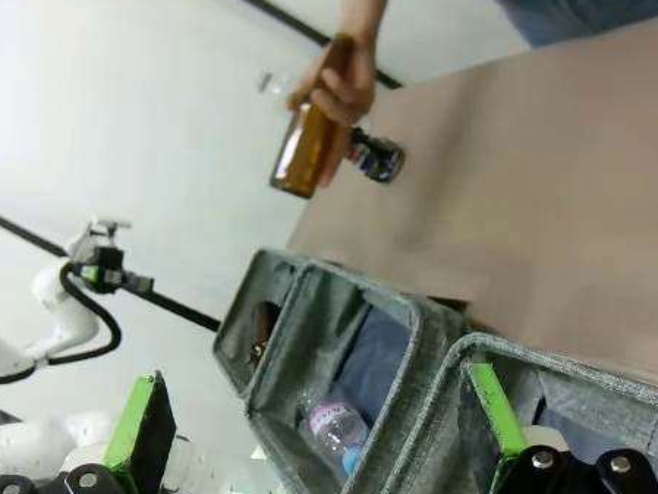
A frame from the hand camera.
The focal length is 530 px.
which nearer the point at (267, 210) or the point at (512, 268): the point at (512, 268)
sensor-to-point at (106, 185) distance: 5 feet
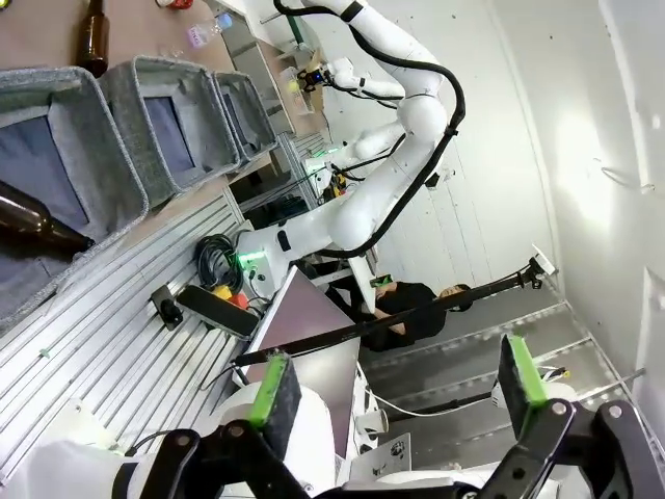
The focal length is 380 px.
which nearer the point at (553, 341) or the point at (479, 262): the point at (553, 341)
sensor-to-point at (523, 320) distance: 11 feet
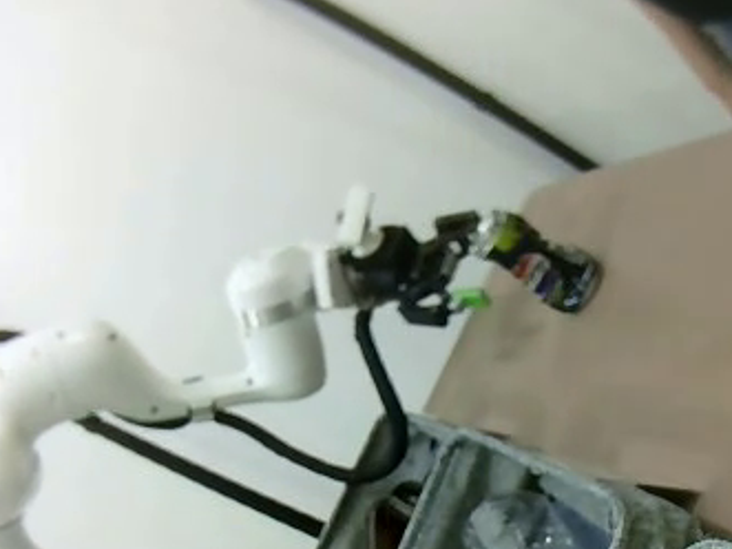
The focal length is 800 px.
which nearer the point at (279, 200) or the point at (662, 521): the point at (662, 521)
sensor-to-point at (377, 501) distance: 3 feet
